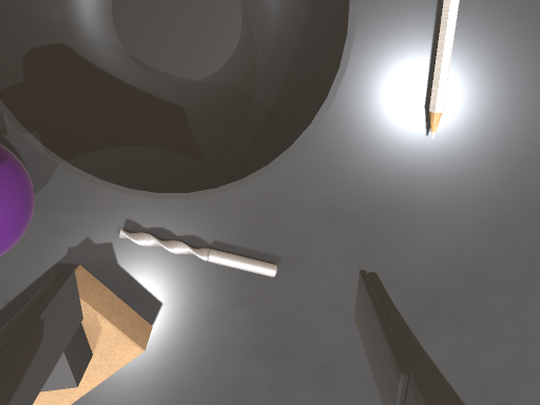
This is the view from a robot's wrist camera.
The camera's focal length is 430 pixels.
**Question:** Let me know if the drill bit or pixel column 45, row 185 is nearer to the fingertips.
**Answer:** drill bit

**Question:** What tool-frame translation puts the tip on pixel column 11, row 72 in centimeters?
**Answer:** 9.2 left / 4.8 up / 9.1 forward

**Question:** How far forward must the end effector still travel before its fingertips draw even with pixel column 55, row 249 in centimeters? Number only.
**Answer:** 13.0

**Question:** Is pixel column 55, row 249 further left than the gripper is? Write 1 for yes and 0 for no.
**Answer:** 1

